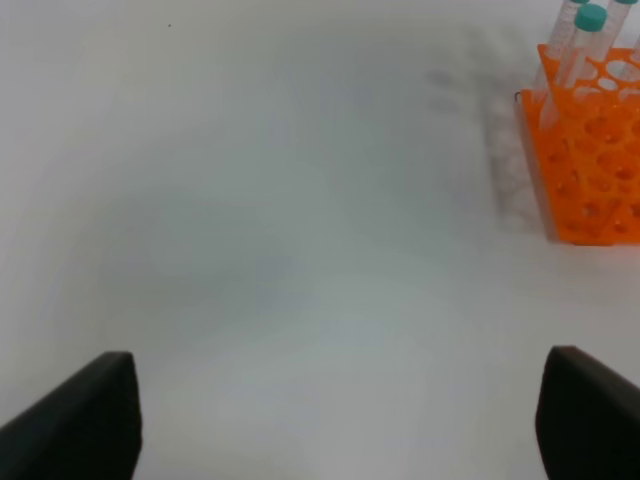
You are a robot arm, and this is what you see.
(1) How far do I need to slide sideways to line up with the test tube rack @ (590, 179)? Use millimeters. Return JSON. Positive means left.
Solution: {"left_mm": -196}
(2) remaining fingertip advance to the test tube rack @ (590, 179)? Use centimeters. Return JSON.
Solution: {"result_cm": 33.7}
